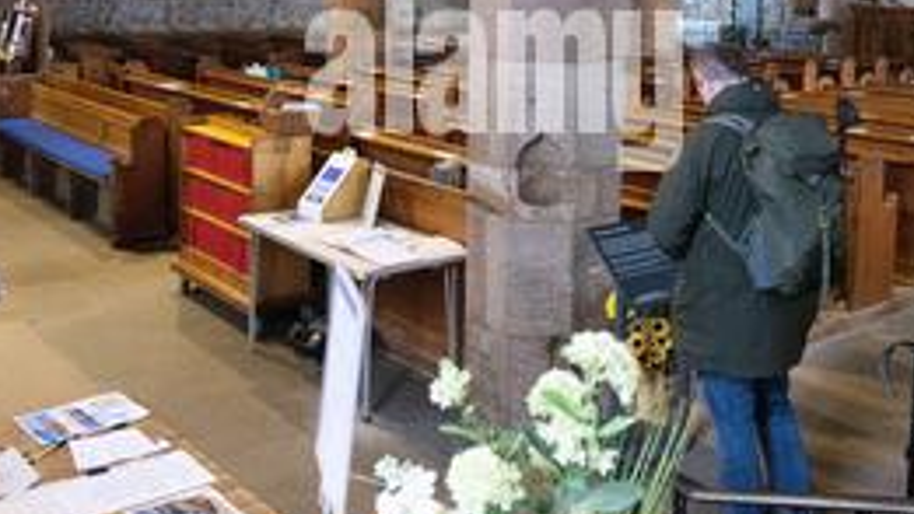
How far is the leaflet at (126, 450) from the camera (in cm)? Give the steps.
Edges: (72, 465), (169, 441)
Real size: about 26.3 cm
Size in the image = sqrt((169 - 72)^2 + (465 - 441)^2) = 100 px
Focal length: about 1080 px
Distance = focal length * real size / size in the image = 1080 * 26.3 / 100 = 284.0 cm
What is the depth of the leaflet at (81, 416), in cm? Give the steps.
Edges: (24, 435), (141, 404)
Real size: about 33.7 cm
Size in the image = sqrt((141 - 24)^2 + (435 - 404)^2) = 121 px
Distance = focal length * real size / size in the image = 1080 * 33.7 / 121 = 300.8 cm
